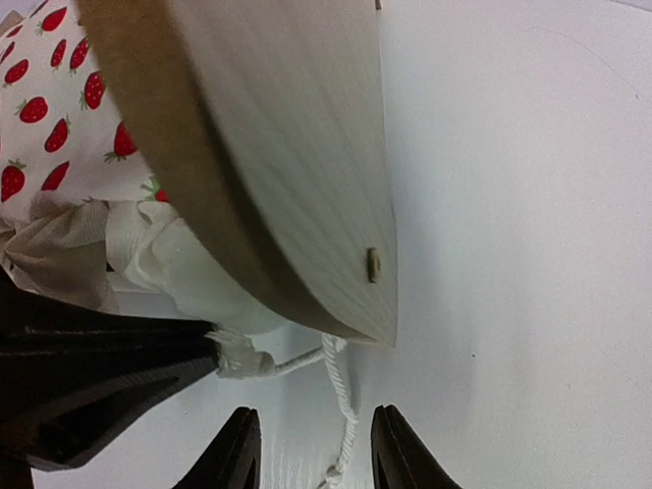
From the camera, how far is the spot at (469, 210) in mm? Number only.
214
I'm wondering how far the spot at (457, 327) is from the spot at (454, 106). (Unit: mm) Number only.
166
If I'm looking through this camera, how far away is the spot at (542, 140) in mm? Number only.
219
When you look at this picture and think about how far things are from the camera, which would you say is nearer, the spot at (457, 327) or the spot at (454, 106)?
spot at (457, 327)
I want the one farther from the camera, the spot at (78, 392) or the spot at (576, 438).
spot at (576, 438)
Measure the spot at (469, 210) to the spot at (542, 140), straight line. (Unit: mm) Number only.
90
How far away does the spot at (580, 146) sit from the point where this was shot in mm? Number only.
210
